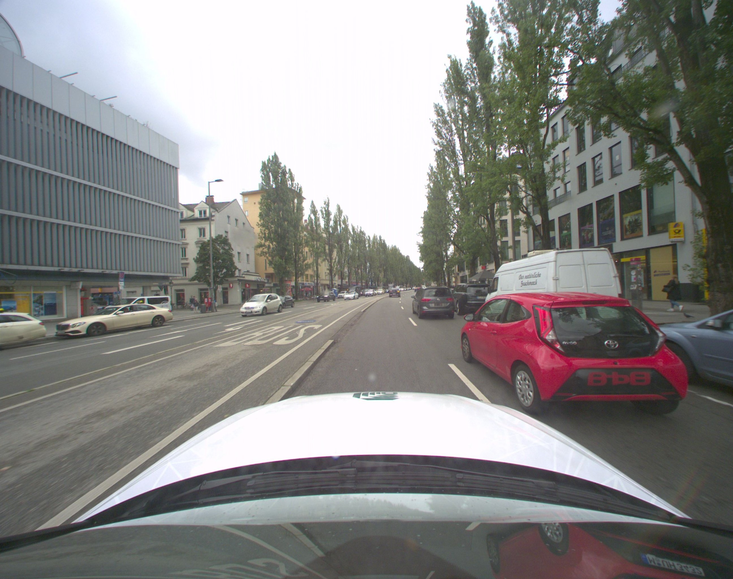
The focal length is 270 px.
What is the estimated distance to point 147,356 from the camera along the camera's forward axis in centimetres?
736

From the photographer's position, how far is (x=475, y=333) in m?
5.01

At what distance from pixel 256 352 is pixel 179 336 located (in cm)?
694

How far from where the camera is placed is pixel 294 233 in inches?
2029

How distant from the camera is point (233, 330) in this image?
11.8 meters

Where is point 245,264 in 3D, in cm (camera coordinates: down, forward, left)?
(-476, 5618, 2588)

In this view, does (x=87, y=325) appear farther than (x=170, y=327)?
No

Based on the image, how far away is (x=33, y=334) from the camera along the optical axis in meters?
11.4

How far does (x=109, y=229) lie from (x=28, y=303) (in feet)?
28.3

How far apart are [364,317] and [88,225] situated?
28.5 m

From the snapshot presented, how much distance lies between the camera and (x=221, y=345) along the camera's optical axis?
24.8 feet

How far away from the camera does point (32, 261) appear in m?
21.4

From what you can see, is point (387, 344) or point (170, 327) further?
point (170, 327)

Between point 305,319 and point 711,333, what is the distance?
41.9 ft

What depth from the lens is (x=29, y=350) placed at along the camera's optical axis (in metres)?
10.3

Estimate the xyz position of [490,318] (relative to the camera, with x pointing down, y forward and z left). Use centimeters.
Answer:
(50, 464, -200)

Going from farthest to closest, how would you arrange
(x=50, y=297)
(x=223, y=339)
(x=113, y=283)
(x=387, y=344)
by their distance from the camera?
(x=113, y=283), (x=50, y=297), (x=223, y=339), (x=387, y=344)

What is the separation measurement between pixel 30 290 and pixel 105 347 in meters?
24.1

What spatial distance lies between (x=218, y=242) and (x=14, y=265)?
2739cm

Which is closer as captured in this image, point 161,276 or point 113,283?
point 113,283

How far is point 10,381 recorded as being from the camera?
5728 millimetres

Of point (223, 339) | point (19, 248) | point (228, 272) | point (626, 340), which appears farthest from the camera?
point (228, 272)

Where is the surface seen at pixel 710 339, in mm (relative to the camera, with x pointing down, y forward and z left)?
(705, 3824, -4729)
